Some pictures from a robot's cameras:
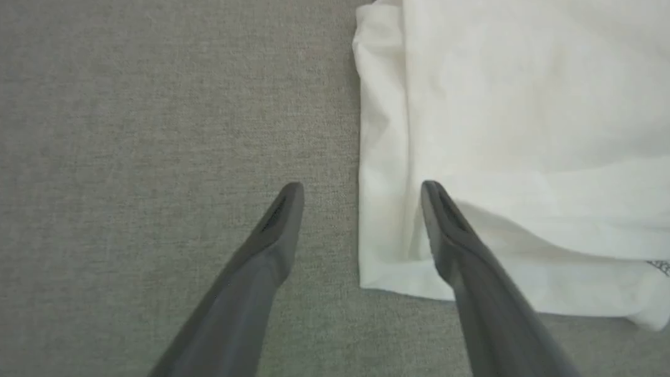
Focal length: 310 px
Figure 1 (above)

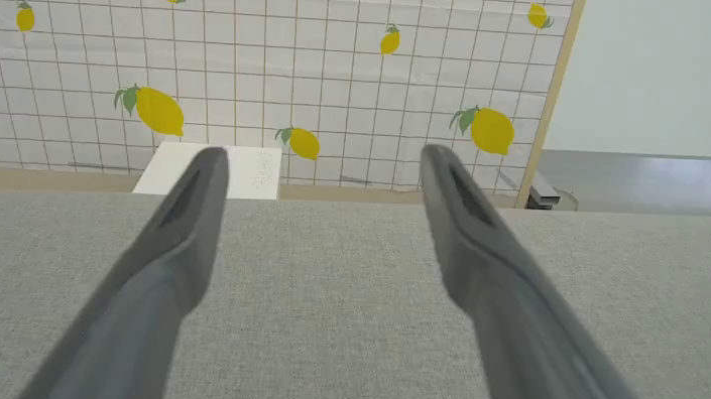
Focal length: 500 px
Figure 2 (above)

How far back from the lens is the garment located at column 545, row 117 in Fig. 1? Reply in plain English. Roughly 16.9cm from the viewpoint.
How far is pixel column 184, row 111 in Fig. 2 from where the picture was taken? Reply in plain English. Approximately 84.6cm.
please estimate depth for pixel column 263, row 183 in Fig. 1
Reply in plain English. It's about 14.6cm away.
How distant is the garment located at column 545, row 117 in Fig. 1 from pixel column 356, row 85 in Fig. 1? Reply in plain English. Looks like 11.2cm.
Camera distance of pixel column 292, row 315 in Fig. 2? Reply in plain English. Roughly 28.9cm from the viewpoint.
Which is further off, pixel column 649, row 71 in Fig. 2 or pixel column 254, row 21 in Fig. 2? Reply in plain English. I'd go with pixel column 649, row 71 in Fig. 2.
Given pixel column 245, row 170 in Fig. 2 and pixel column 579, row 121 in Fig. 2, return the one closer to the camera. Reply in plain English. Pixel column 245, row 170 in Fig. 2, by the look of it.
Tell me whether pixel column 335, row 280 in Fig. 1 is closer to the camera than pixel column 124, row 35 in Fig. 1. yep
